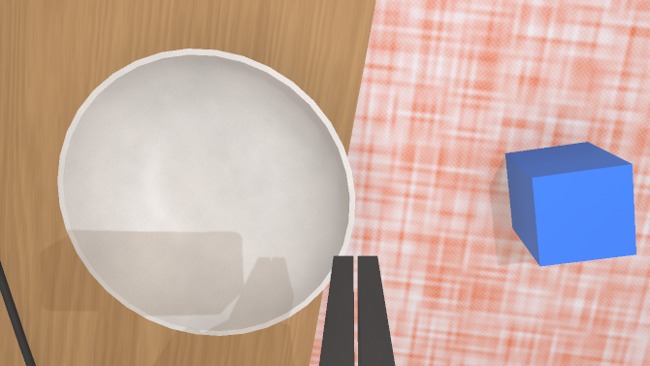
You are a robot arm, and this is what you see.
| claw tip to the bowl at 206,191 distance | 18.0 centimeters |
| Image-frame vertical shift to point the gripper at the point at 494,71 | up |
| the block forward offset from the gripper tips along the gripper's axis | 9.9 centimeters |
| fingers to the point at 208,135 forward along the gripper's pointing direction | 15.3 centimeters |
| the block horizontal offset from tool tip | 10.8 centimeters right |
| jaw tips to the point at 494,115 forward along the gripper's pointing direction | 15.4 centimeters |
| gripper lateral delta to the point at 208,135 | 8.6 centimeters left |
